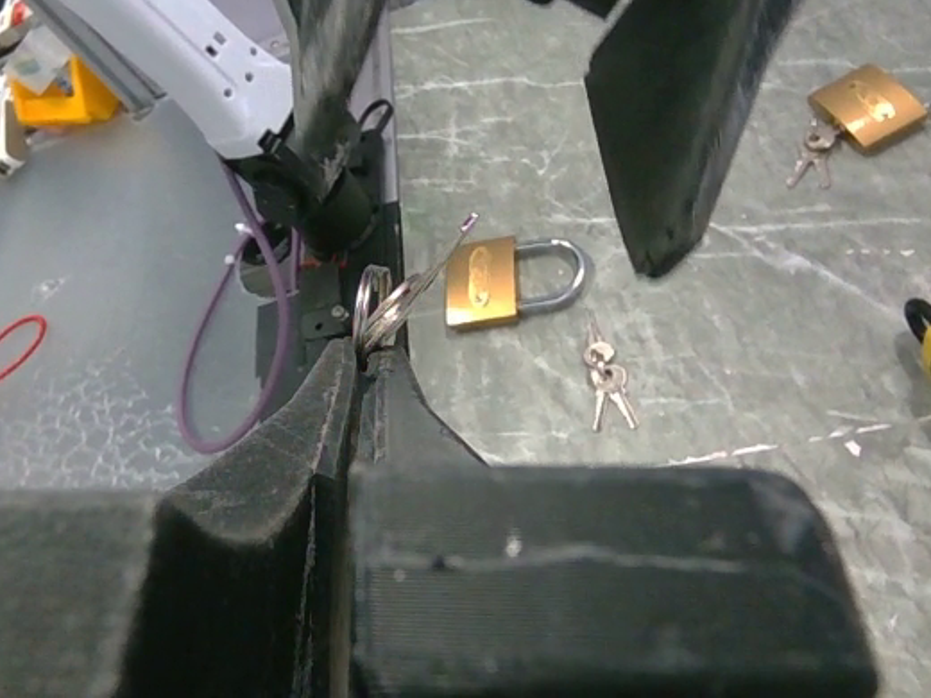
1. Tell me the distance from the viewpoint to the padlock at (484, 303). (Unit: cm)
54.8
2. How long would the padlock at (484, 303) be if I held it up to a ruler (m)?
0.102
